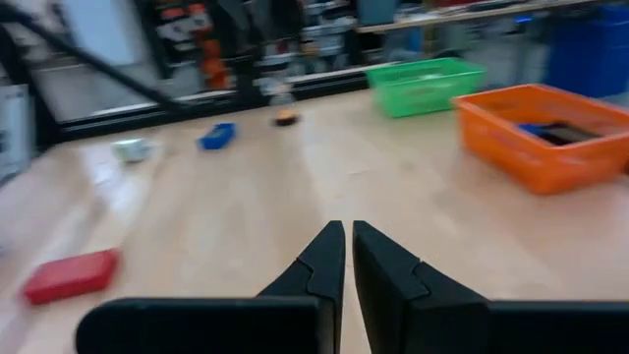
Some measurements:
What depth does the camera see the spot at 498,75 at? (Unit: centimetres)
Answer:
306.2
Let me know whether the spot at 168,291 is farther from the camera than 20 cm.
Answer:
yes
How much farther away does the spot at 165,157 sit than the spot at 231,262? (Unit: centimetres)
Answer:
20.0
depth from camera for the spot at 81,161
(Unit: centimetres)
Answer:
49.7
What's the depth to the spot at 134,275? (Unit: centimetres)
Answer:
27.0
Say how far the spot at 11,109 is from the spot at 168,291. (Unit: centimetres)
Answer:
49.3
